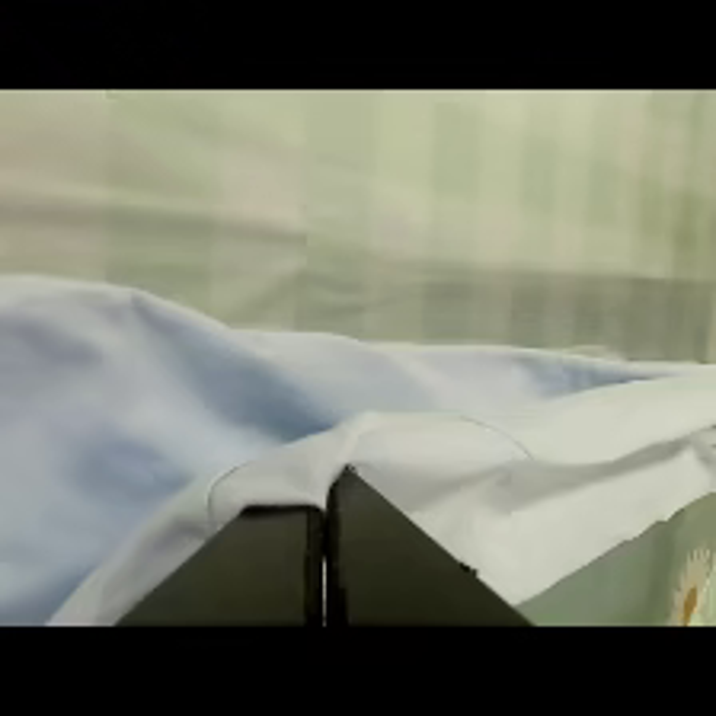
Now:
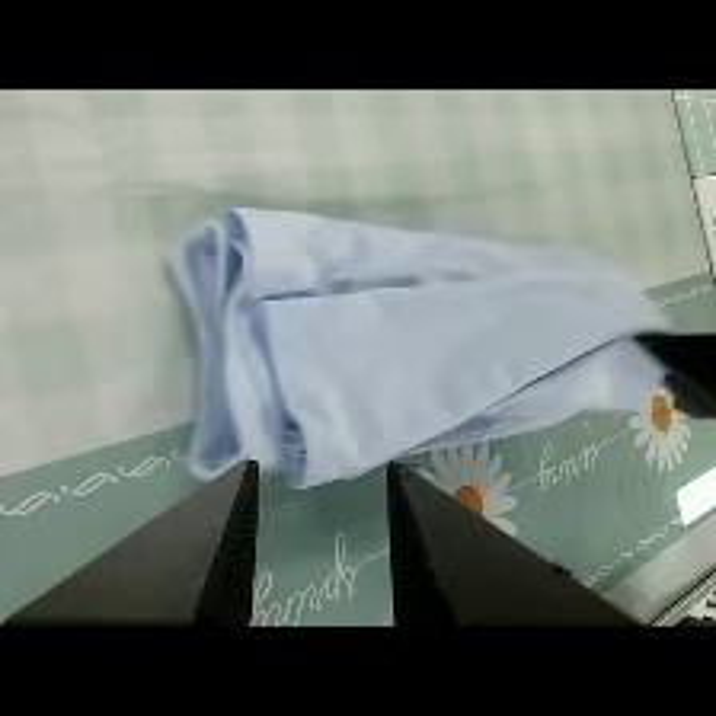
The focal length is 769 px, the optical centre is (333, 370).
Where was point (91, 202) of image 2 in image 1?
[278, 301]
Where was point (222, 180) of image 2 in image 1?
[431, 290]
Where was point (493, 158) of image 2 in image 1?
[661, 302]
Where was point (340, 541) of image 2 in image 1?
out of view
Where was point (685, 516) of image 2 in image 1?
out of view
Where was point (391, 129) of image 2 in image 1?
[597, 249]
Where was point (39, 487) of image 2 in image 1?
out of view
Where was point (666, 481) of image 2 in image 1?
out of view
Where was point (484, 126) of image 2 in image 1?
[665, 261]
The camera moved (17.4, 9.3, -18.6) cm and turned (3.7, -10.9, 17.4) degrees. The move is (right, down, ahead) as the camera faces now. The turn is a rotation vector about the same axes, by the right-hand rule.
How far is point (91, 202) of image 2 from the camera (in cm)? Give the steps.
In image 1: (278, 301)
Lens distortion: small
With the camera's turn undone = (278, 301) rotated by (-3.7, 10.9, -17.4) degrees = (412, 348)
Disparity in x = 412 - 91 = 321 px
Pixels from centre = 412 - 333 = 79 px
Depth = (focal length · move right - pixels from centre · move ahead) / disparity = (769 · 17.4 - 79 · (-18.6)) / 321 = (13380.6 - (-1469.4)) / 321 = 14850 / 321 = 46.3 cm
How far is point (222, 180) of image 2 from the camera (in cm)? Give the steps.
In image 1: (431, 290)
Lens distortion: small
With the camera's turn undone = (431, 290) rotated by (-3.7, 10.9, -17.4) degrees = (559, 288)
Disparity in x = 559 - 222 = 337 px
Pixels from centre = 559 - 333 = 226 px
Depth = (focal length · move right - pixels from centre · move ahead) / disparity = (769 · 17.4 - 226 · (-18.6)) / 337 = (13380.6 - (-4203.6)) / 337 = 17584.2 / 337 = 52.2 cm
